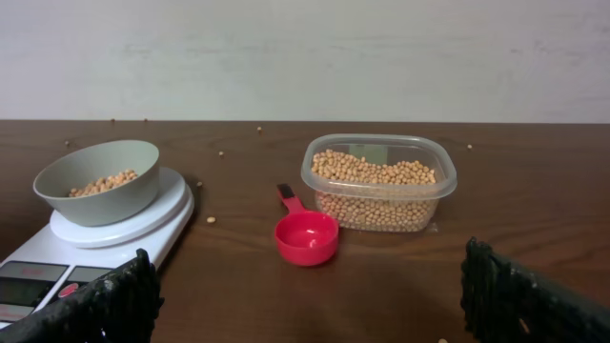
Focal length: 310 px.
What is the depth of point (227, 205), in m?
0.40
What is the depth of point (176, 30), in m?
0.56
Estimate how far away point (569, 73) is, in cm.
53.0
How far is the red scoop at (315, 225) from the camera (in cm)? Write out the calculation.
Physical span ≈ 6.3 cm
Endpoints: (277, 223), (338, 227)
Span in pixels = √((338 − 277)² + (227 − 223)²) = 61 px
Depth = focal length × physical span / span in pixels = 310 × 6.3 / 61 = 32.0 cm
